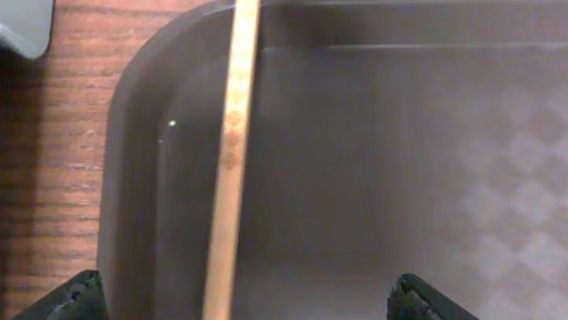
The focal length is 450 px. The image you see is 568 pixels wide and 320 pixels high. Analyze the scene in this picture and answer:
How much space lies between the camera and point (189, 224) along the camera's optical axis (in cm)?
14.9

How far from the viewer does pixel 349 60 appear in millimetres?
167

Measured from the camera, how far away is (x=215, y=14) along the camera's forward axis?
15.3 centimetres

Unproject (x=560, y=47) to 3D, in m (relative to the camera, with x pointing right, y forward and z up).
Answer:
(0.102, 0.172, 0.042)

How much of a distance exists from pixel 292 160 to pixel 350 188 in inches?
0.86

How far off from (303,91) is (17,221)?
109 millimetres

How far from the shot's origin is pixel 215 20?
0.15 m

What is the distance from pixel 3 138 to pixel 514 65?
187 millimetres

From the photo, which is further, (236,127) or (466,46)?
(466,46)

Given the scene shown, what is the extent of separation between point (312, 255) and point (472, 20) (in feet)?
0.35

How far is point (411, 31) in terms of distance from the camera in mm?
169

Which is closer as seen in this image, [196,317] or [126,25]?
[196,317]

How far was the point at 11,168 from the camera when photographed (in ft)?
0.49

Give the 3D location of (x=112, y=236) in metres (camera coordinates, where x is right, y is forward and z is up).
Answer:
(-0.056, 0.143, -0.025)

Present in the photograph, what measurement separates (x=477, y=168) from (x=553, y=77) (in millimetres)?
47

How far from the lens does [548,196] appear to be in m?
0.16

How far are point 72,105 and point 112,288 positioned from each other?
0.07m

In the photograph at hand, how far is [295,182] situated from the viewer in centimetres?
15.5

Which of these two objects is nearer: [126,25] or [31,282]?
[31,282]

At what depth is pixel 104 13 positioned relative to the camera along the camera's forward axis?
6.47 inches

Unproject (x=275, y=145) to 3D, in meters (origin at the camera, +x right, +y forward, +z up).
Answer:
(-0.004, 0.157, 0.005)
